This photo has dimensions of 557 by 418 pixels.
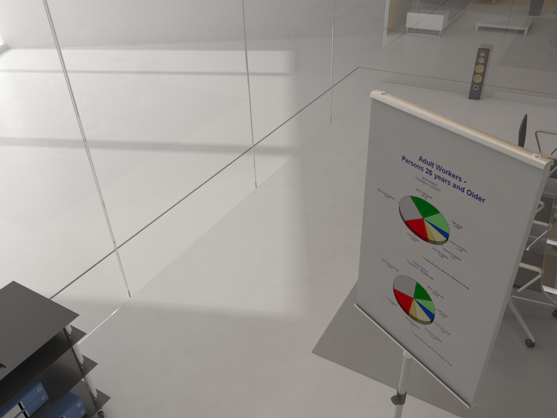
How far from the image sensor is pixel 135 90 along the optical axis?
3.34 m

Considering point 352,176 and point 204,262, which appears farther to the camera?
point 352,176

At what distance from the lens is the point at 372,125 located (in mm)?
1776

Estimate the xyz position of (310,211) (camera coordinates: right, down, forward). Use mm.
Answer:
(322, 24, 4801)

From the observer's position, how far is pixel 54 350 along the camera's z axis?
8.39 ft

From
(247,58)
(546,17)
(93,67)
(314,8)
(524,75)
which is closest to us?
(93,67)

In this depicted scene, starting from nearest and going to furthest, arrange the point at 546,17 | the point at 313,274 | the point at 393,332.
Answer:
1. the point at 393,332
2. the point at 313,274
3. the point at 546,17

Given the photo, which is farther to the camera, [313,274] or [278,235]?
[278,235]

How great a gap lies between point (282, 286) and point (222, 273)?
0.53 metres

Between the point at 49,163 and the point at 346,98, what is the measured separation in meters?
4.70

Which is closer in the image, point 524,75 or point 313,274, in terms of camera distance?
point 313,274

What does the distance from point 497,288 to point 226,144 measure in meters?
3.29

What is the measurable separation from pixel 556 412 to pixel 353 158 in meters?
3.40

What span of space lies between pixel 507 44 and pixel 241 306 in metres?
5.38

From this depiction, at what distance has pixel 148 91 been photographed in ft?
11.3

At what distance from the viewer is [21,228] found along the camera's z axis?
2851 millimetres

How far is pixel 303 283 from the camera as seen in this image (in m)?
3.94

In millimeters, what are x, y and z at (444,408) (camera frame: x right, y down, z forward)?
(1022, 1226, 2967)

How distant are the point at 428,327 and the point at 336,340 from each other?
1617 millimetres

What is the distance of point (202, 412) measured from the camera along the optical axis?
301 cm

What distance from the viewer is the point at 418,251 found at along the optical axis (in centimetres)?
179

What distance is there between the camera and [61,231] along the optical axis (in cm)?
311

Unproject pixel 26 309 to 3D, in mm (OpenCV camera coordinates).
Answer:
(-1365, 543, 2611)
